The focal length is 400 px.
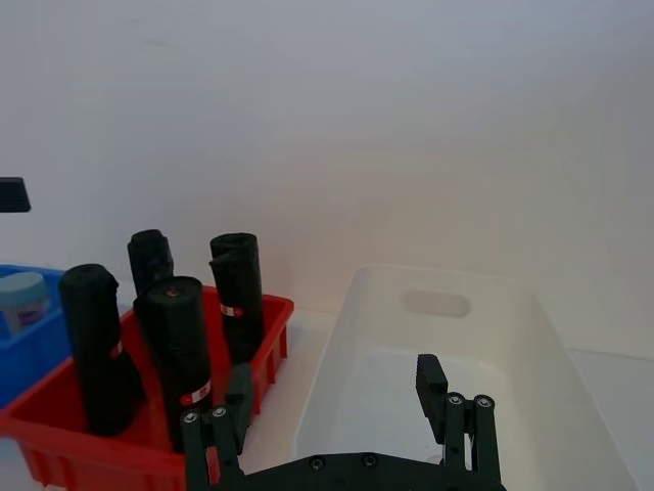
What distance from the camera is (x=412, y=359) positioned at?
1.576 feet

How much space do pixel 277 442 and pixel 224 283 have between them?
0.523 feet

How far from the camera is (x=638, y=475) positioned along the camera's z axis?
35.1 cm

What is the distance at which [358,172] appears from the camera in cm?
49.2

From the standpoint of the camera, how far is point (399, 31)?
0.423 m

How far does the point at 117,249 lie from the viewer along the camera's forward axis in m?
0.634

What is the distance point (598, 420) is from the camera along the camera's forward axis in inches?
10.71

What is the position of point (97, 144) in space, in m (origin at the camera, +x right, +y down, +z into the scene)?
(-0.323, -0.144, 0.565)

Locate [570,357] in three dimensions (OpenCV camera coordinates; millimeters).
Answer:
(198, 90, 323)

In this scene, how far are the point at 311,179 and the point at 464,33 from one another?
232 millimetres

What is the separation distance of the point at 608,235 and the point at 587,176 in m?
0.076

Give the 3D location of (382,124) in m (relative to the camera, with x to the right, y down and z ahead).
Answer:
(0.066, -0.140, 0.464)

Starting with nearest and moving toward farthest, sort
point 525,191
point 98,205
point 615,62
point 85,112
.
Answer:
point 615,62 < point 525,191 < point 85,112 < point 98,205

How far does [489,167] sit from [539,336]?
0.189m

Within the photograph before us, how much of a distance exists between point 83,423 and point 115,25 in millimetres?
458

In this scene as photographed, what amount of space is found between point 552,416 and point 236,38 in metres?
0.503

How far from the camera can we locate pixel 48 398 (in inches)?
13.42

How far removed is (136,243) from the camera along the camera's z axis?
15.96 inches

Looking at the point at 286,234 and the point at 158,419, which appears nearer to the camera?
the point at 158,419

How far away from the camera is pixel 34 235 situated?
66.2cm

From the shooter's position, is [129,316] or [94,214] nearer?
[129,316]

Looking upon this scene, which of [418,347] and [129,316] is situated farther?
[418,347]

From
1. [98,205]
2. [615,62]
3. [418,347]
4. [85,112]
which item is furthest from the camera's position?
[98,205]
